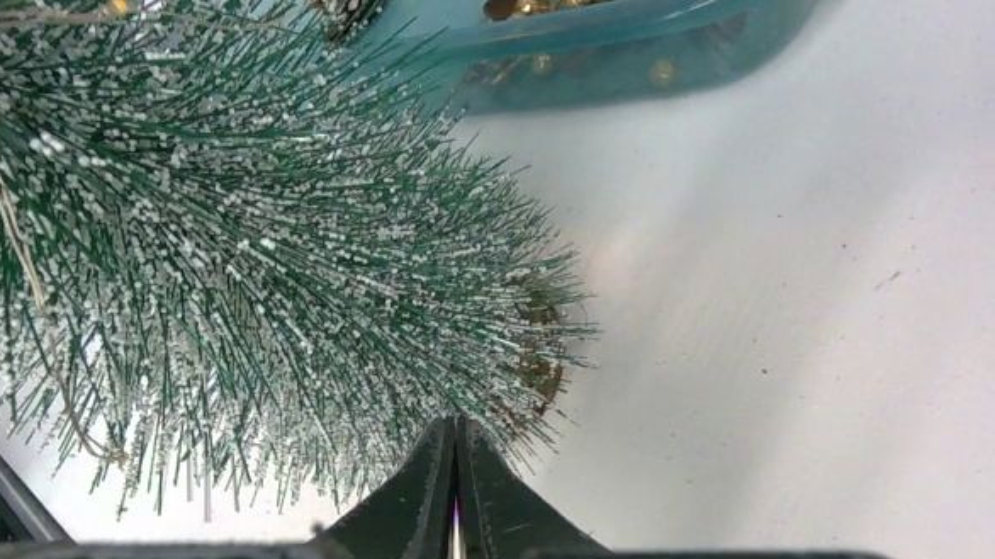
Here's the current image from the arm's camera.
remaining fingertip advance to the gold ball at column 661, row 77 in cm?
21.1

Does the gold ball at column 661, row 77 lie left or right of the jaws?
right

